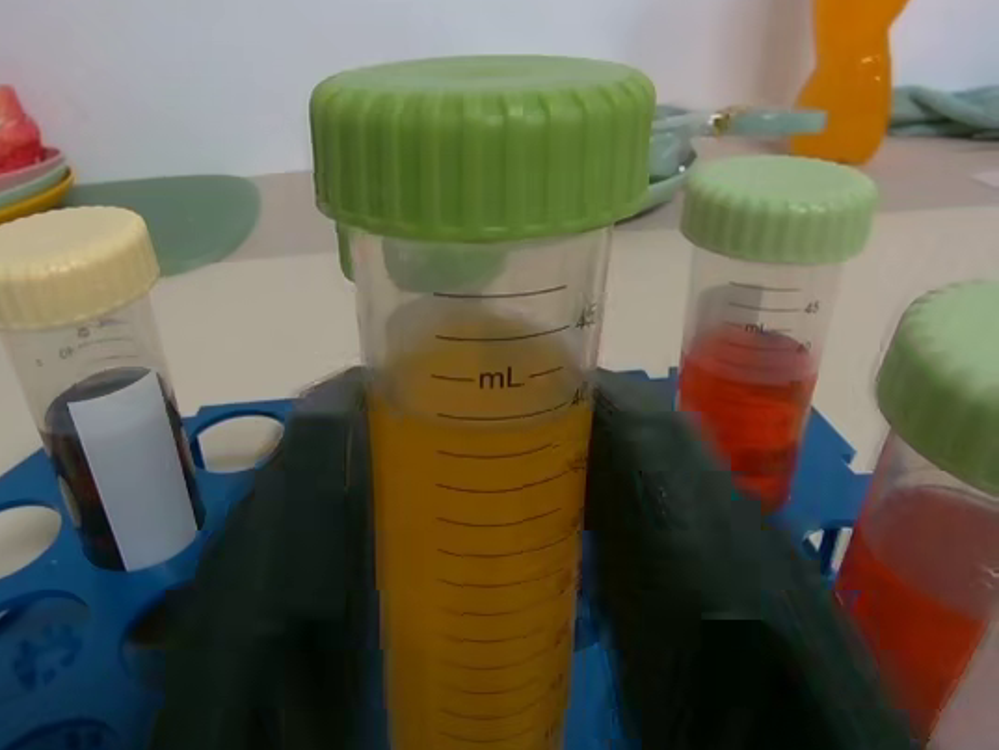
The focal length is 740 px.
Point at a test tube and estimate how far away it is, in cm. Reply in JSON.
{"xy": [58, 280], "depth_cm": 13.9}
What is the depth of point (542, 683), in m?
0.099
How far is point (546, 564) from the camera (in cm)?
8.9
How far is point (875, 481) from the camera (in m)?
0.095
